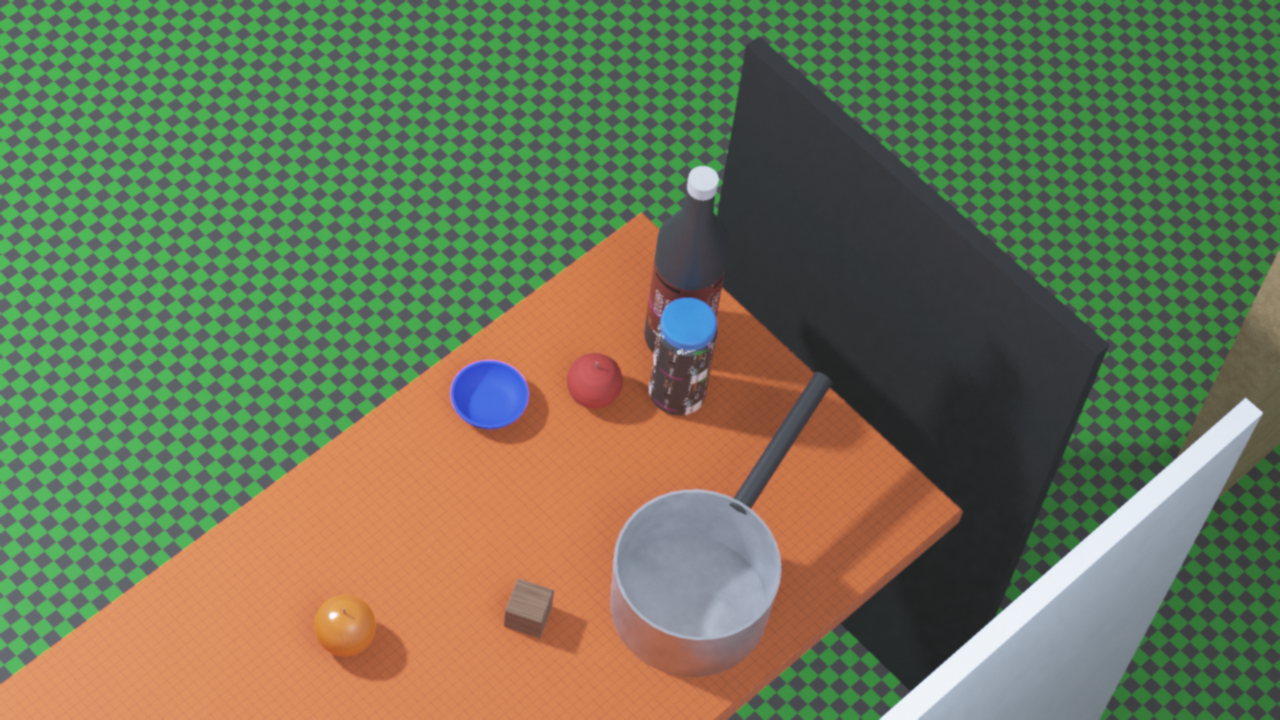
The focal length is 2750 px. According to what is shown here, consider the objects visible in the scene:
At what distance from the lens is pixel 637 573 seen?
2873mm

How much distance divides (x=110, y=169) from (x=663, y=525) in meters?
1.48

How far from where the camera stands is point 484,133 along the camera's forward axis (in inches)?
161.79

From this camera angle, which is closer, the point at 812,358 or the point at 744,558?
the point at 744,558

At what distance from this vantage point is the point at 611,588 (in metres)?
2.83

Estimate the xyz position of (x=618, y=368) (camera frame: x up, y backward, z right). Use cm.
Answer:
(-0.9, -295.3, -2.3)

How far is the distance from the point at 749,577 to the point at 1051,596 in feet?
1.98

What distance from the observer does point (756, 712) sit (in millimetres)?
3656

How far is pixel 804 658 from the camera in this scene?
3.70 m

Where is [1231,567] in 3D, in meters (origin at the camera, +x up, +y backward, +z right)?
(-0.288, -3.821, 0.822)

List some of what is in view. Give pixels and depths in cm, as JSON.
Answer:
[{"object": "bowl", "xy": [489, 394], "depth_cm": 297.1}, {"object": "pot", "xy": [703, 566], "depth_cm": 288.2}]

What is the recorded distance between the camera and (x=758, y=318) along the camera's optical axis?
3.39 meters

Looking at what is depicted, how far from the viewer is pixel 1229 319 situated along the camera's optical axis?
403.5 cm

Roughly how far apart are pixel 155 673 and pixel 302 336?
117.9 centimetres

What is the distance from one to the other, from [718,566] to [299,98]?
58.97 inches

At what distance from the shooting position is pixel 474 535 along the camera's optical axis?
9.469 feet

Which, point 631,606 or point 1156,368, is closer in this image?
point 631,606

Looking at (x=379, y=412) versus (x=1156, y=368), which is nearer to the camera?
(x=379, y=412)
